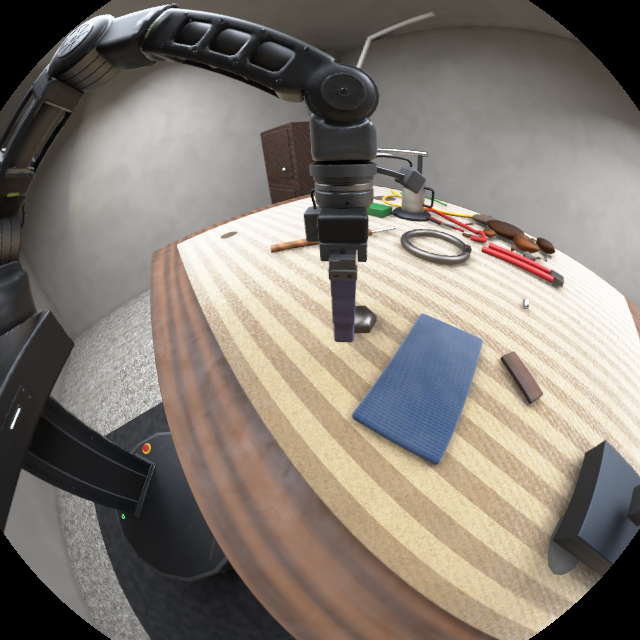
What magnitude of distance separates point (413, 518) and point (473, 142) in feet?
8.81

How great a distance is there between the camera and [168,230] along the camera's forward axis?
1947 millimetres

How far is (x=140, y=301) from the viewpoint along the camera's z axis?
1945 mm

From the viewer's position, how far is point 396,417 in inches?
9.35

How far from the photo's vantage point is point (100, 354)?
1394 millimetres

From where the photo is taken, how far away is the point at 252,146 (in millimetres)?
1986

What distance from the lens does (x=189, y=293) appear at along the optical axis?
0.53m

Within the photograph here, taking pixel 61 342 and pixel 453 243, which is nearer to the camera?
pixel 61 342

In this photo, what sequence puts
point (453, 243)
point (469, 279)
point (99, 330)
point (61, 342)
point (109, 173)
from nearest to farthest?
point (61, 342)
point (469, 279)
point (453, 243)
point (109, 173)
point (99, 330)

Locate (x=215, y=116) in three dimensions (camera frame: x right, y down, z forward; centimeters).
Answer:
(-108.0, -210.3, 153.8)

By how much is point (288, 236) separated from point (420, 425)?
63.8 centimetres

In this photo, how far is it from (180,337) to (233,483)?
0.31m

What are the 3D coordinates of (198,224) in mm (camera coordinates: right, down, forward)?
(-1334, -1048, 2135)

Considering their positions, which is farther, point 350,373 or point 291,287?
point 291,287

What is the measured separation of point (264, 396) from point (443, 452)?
0.758ft

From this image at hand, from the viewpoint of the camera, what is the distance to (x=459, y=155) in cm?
161.1

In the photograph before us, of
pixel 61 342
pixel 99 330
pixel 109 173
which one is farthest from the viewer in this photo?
pixel 99 330

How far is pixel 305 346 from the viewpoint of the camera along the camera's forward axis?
34.8 cm

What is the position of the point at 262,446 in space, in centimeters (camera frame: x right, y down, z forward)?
(-7.0, 15.5, 24.7)

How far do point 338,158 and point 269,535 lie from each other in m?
0.38

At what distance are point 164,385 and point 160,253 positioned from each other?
78.1 cm

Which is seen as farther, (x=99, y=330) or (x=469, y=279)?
(x=99, y=330)

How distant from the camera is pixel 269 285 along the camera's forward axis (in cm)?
48.4
